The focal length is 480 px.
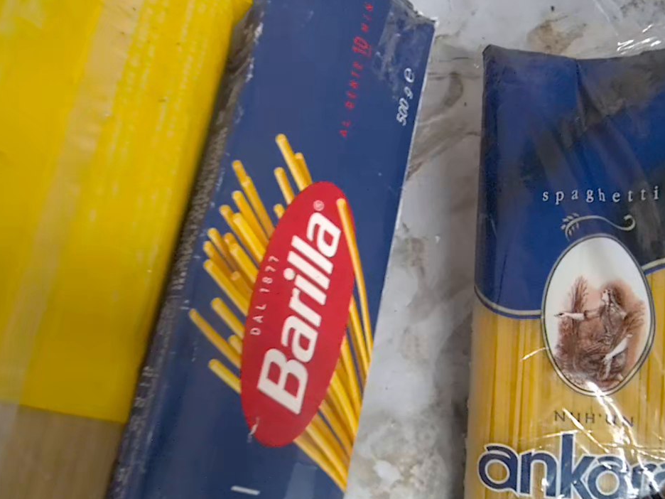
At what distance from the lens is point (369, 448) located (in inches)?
7.54

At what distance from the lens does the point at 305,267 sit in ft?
0.52

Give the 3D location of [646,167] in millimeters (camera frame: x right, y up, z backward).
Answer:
(129, 30, -204)

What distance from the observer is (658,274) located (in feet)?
0.64

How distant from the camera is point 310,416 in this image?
0.15m

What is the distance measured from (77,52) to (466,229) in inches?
6.83

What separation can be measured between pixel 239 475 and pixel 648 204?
18.7 cm

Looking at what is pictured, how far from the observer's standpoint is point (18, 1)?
15.4 cm

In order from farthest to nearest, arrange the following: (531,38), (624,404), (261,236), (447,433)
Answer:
(531,38), (447,433), (624,404), (261,236)

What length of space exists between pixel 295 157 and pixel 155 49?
0.06 metres

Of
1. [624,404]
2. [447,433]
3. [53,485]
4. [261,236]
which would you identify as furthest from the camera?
[447,433]

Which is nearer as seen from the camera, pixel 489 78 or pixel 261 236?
pixel 261 236

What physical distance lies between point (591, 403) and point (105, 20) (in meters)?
0.21

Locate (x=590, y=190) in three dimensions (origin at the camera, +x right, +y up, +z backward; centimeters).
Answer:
(10.5, 2.1, -20.1)

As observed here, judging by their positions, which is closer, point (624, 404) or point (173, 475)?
point (173, 475)

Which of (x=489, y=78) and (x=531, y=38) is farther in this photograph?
(x=531, y=38)

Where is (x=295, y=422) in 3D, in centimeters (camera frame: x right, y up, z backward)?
(-1.2, -5.2, -14.5)

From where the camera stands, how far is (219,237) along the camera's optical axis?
0.504ft

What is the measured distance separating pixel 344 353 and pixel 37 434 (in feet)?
0.30

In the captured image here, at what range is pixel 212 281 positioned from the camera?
0.15 metres

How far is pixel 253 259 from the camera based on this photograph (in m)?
0.15

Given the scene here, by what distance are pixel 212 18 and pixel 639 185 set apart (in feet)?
0.58

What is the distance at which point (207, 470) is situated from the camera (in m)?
0.13
